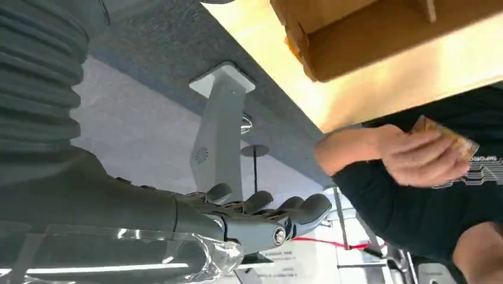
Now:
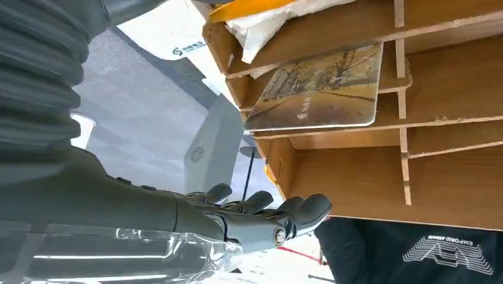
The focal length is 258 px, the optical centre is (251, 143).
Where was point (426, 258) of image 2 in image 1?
[455, 182]
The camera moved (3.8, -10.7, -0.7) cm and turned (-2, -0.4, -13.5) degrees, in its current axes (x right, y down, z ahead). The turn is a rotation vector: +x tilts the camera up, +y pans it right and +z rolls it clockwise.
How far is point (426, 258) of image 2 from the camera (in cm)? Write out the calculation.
Match in image 1: (455, 182)
Lens distortion: small
Corrected for the turn = (455, 182) rotated by (2, 0.4, 13.5) degrees = (443, 220)
Parallax in y = 220 − 258 = -38 px
Pixels from centre = 220 − 143 = 77 px
Depth = (focal length × move down − pixels from centre × move ahead) / parallax = (258 × (-10.7) − 77 × (-0.7)) / (-38) = (-2760.6 − (-53.9)) / (-38) = -2706.7 / (-38) = 71.2 cm
